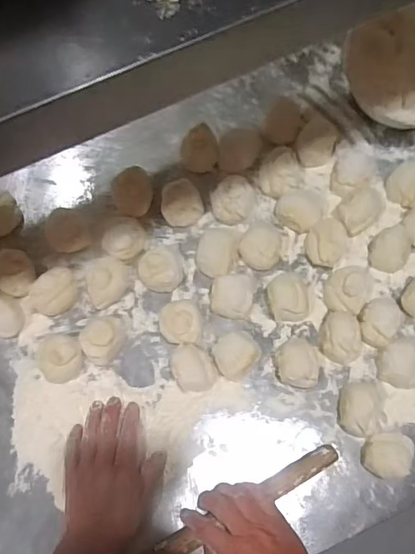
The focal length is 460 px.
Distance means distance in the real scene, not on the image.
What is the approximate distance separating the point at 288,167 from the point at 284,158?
0.060 feet

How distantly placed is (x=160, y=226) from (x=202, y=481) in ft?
1.06

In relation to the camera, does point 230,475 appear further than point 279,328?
No

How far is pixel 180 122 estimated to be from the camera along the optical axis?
673mm

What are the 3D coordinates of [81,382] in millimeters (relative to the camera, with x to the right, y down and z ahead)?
(-150, 127, 530)

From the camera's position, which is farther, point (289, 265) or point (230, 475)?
point (289, 265)

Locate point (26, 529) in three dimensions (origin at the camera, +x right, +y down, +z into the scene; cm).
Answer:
(-20.6, 28.1, 46.0)

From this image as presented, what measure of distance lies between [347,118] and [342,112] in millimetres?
12

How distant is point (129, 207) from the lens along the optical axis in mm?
600

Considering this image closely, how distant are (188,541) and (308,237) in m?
0.39

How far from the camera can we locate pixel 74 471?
18.20 inches

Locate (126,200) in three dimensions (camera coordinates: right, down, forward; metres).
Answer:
(-0.098, -0.083, 0.599)

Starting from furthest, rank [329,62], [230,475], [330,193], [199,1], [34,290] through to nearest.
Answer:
[329,62], [330,193], [34,290], [230,475], [199,1]

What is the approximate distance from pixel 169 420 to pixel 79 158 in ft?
1.17

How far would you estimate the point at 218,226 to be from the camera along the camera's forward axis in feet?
2.04

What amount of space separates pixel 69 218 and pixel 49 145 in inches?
7.84

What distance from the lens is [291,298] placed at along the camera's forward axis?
1.807ft

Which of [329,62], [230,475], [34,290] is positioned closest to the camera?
[230,475]

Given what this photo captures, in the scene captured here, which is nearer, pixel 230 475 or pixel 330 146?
pixel 230 475

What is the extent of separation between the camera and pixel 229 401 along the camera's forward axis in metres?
0.53

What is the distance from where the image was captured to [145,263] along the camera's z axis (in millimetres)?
570

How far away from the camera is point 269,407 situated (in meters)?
0.53

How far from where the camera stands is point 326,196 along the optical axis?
0.64 meters
